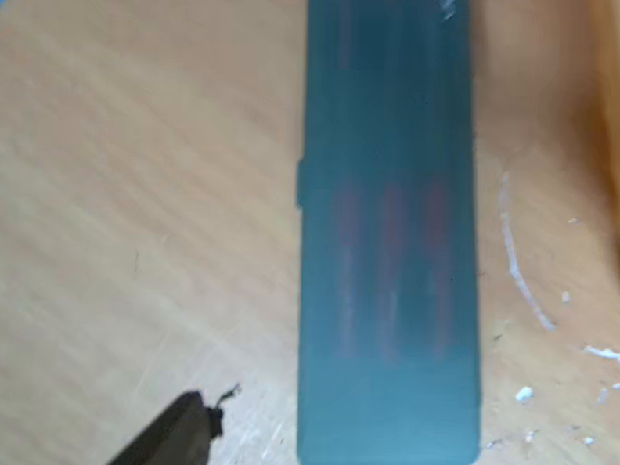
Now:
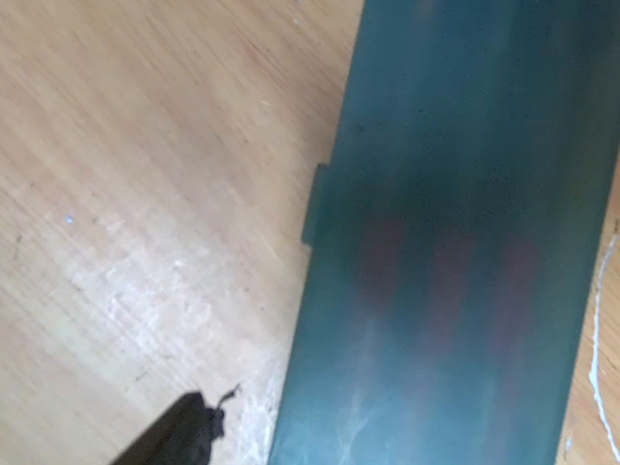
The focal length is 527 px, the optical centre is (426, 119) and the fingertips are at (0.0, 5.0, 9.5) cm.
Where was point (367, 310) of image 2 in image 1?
[343, 243]
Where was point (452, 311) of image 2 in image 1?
[395, 232]
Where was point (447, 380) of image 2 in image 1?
[396, 268]
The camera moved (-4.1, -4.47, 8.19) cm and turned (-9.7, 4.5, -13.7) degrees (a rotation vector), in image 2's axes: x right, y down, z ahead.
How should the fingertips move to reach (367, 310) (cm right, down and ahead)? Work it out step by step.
Same point in image 1: (343, 243)
Lens distortion: small
With the camera's turn undone = (343, 243) rotated by (9.7, -4.5, 13.7) degrees = (286, 126)
Parallax in y = 126 − 310 = -184 px
Pixels from centre = 126 − 119 = 7 px
Depth = (focal length × move down − pixels from centre × move ahead) ÷ parallax = (527 × (-4.47) − 7 × 8.19) ÷ (-184) = (-2355.69 − 57.33) ÷ (-184) = -2413.02 ÷ (-184) = 13.1 cm
Right of the camera ≈ -1.5 cm
Down from the camera ≈ 4.5 cm
From the fingertips = (right, down, depth) − fingertips = (-1.5, 4.5, 13.1) − (0.0, 5.0, 9.5) = (-1.5, -0.5, 3.6) cm
Would the fingertips close on that exact spot? no
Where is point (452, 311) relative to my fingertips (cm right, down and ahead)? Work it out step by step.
Same point in image 1: (395, 232)
Lens distortion: small
With the camera's turn undone = (395, 232) rotated by (9.7, -4.5, 13.7) degrees = (339, 127)
Parallax in y = 127 − 311 = -184 px
Pixels from centre = 127 − 119 = 8 px
Depth = (focal length × move down − pixels from centre × move ahead) ÷ parallax = (527 × (-4.47) − 8 × 8.19) ÷ (-184) = (-2355.69 − 65.52) ÷ (-184) = -2421.21 ÷ (-184) = 13.2 cm
Right of the camera ≈ 0.6 cm
Down from the camera ≈ 4.5 cm
From the fingertips = (right, down, depth) − fingertips = (0.6, 4.5, 13.2) − (0.0, 5.0, 9.5) = (0.6, -0.5, 3.7) cm
Would the fingertips close on that exact spot? no
